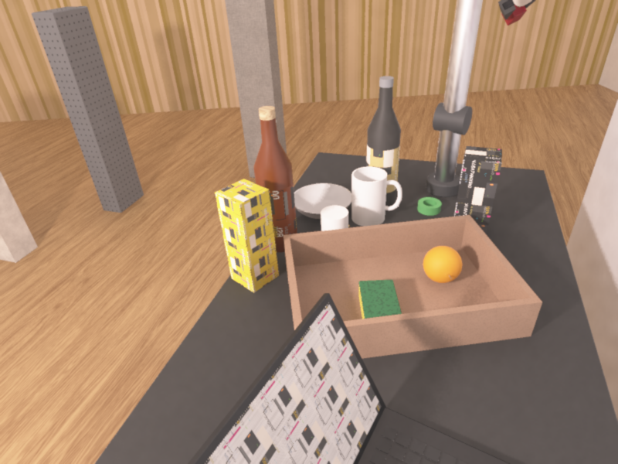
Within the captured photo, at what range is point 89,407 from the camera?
56.79 inches

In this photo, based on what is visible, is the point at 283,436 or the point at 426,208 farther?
the point at 426,208

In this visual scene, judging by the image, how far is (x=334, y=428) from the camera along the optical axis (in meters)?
0.51

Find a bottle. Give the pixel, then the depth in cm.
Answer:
(276,178), 82.7 cm

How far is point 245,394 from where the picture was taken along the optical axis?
0.42 metres

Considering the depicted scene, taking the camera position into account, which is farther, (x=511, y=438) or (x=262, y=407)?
(x=511, y=438)

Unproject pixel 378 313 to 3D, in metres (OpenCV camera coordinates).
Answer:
(0.114, 0.134, 0.707)

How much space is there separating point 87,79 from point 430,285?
6.902 ft

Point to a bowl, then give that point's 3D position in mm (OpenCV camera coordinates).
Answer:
[320,198], at (31, -86, 1093)

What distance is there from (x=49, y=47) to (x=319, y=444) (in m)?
2.29

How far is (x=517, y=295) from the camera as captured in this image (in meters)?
0.70

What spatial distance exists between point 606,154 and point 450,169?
1.299 feet

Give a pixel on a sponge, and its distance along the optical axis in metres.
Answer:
[378,298], 0.736 metres

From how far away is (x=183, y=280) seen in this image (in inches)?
77.90

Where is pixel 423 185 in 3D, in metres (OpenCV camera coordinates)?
(0.306, -0.125, 1.143)

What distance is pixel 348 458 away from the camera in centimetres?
51.6

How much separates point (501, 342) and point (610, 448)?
0.19m

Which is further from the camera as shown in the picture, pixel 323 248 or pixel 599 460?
pixel 323 248

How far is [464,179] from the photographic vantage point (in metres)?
0.85

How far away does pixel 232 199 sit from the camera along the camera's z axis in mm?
727
